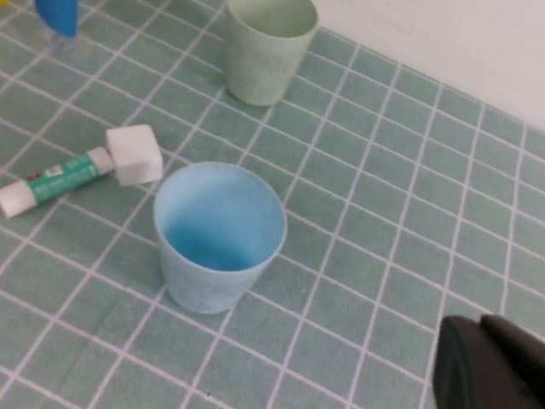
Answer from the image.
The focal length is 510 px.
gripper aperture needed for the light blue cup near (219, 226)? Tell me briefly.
About 76 millimetres, judging by the image.
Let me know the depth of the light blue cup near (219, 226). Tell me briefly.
Its depth is about 362 millimetres.
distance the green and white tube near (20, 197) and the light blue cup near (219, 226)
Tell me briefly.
Close to 137 millimetres.
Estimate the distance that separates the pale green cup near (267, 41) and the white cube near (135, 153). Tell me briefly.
Estimated: 138 millimetres.
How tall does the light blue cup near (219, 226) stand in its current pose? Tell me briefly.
It stands 89 millimetres high.
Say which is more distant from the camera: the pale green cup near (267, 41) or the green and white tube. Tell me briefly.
The pale green cup is the more distant one.
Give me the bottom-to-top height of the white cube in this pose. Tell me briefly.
It's 31 millimetres tall.
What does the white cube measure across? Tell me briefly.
About 35 millimetres across.
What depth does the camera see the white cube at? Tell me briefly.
Somewhere near 386 millimetres.
